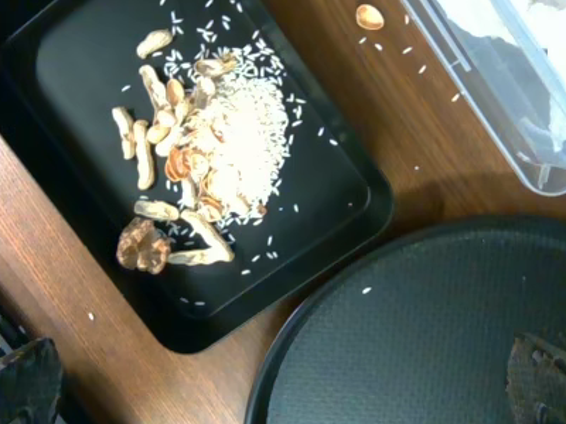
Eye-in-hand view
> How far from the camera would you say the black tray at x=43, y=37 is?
326 mm
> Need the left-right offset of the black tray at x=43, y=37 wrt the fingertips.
176 mm left
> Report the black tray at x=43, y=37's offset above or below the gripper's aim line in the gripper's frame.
33 mm up
